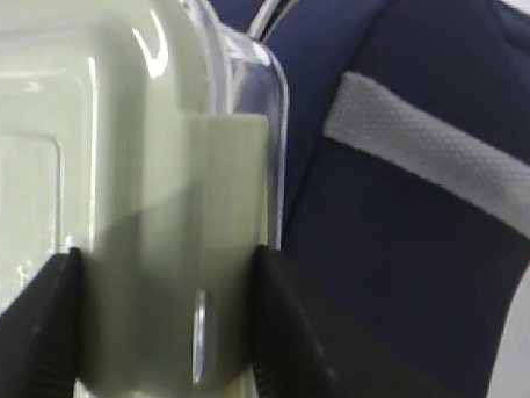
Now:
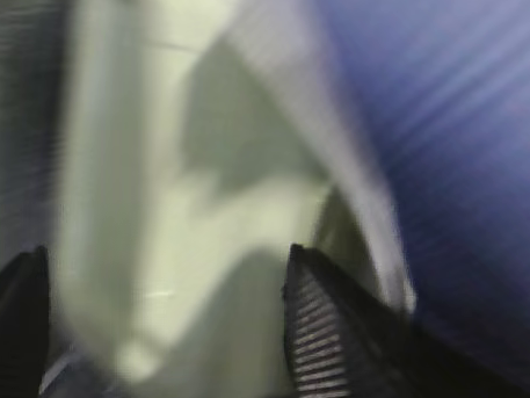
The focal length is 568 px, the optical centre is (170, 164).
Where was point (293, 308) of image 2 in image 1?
on the gripper
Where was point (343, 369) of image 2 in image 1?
on the gripper
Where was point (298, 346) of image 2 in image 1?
on the gripper
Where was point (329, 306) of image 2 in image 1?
on the gripper
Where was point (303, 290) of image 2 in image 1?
on the gripper
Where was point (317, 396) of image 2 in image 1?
on the gripper
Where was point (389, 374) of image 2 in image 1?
on the gripper
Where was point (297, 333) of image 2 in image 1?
on the gripper
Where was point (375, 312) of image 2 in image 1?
on the gripper
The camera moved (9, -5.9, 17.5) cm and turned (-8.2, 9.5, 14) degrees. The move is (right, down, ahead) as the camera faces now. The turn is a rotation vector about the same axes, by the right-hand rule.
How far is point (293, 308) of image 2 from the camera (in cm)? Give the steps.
Match in image 1: it moves with the camera, so can't triangulate
Estimated depth ≈ 11.3 cm
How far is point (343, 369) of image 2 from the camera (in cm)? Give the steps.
Match in image 1: it moves with the camera, so can't triangulate
Estimated depth ≈ 8.8 cm
